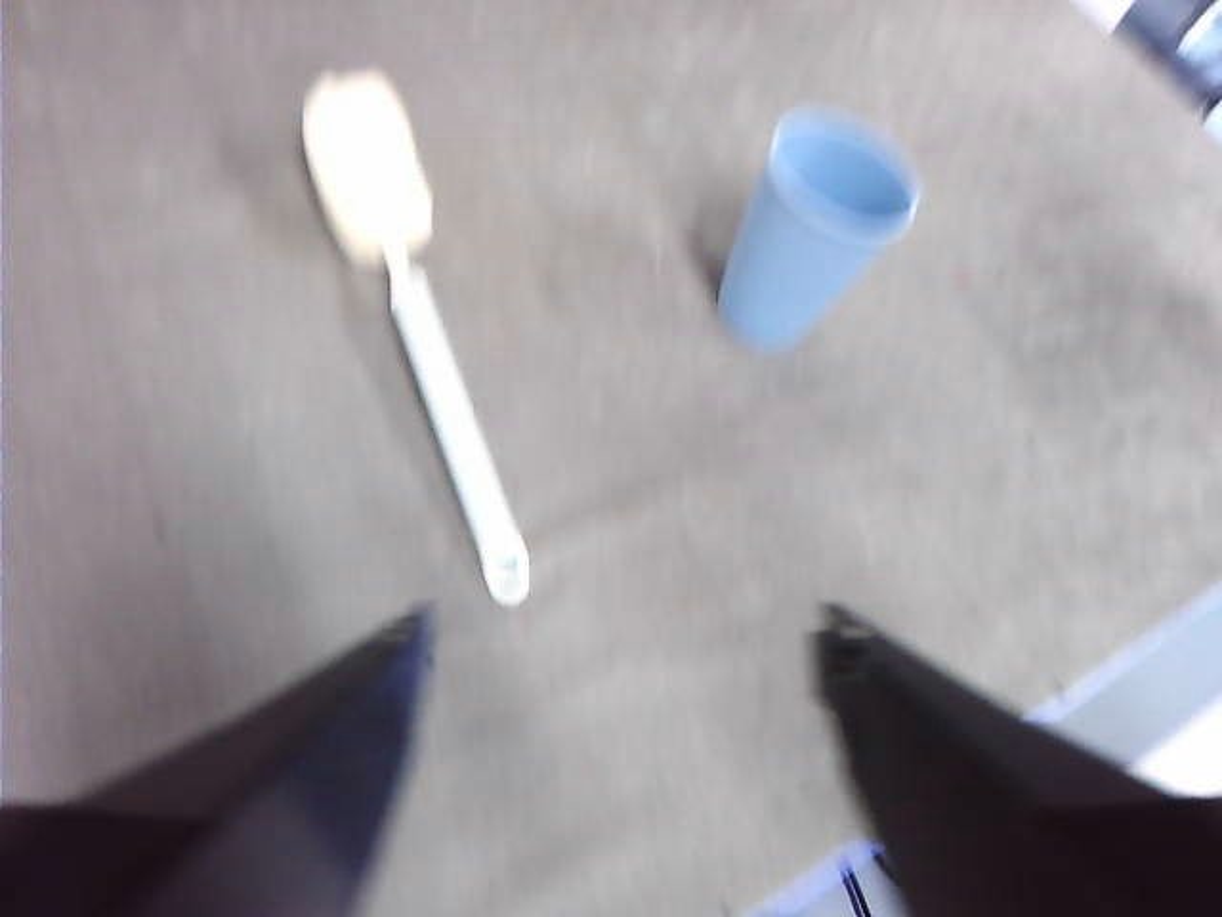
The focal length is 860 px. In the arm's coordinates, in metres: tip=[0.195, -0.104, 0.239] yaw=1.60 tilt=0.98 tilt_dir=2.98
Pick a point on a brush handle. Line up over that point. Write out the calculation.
Brush handle: pixel (440, 381)
Spot straight below the gripper: (454, 884)
Offset right in the image ≈ -0.032 m
Offset up in the image ≈ 0.218 m
Image right, in the arm's axes = (cos(yaw), sin(yaw)) = (cos(1.60), sin(1.60)) = (-0.029, 1.000)
Image up, in the arm's axes = (-sin(yaw), cos(yaw)) = (-1.000, -0.029)
Move = offset right · image right + offset up · image up = -0.032 · (-0.029, 1.000) + 0.218 · (-1.000, -0.029) = (-0.217, -0.038) m
Target = tip + move = (0.195, -0.104) + (-0.217, -0.038) = (-0.022, -0.142) m
Distance to move = √((-0.217)² + (-0.038)²) = 0.220 m
Lined up to begin with (within 0.02 m)? 0.220 ≥ 0.02, so no
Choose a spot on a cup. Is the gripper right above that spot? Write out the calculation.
Cup: pixel (837, 191)
Spot straight below the gripper: (454, 884)
Offset right in the image ≈ 0.165 m
Offset up in the image ≈ 0.338 m
Image right, in the arm's axes = (cos(yaw), sin(yaw)) = (cos(1.60), sin(1.60)) = (-0.029, 1.000)
Image up, in the arm's axes = (-sin(yaw), cos(yaw)) = (-1.000, -0.029)
Move = offset right · image right + offset up · image up = 0.165 · (-0.029, 1.000) + 0.338 · (-1.000, -0.029) = (-0.343, 0.155) m
Target = tip + move = (0.195, -0.104) + (-0.343, 0.155) = (-0.148, 0.051) m
Distance to move = √((-0.343)² + 0.155²) = 0.376 m
Lined up (within 0.02 m)? 0.376 ≥ 0.02, so no
